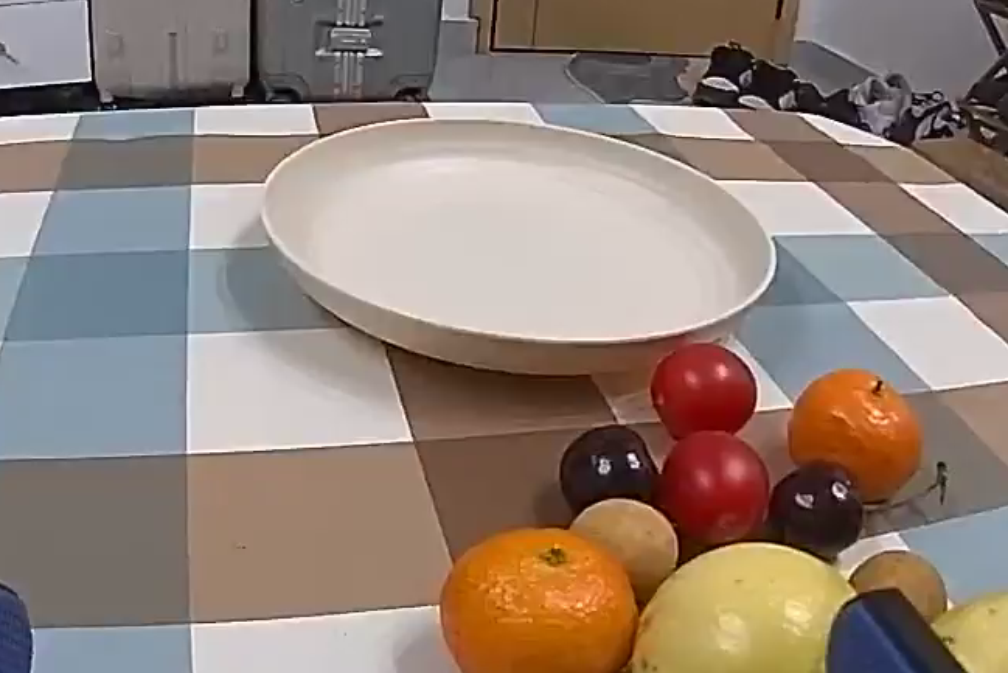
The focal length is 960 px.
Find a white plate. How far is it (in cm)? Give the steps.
Pixel: (482, 244)
Edges: (267, 230), (773, 265)
Size in the image = √((773 - 267)² + (265 - 230)²) = 507 px
Physical size ≈ 19.3 cm
Distance = focal length · physical size / size in the image = 960 · 19.3 / 507 = 36.5 cm
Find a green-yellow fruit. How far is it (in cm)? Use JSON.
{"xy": [732, 638], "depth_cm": 16.5}
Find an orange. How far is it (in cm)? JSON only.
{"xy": [542, 616], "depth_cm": 18.3}
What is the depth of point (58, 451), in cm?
26.0
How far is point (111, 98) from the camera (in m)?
1.670
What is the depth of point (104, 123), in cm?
48.9
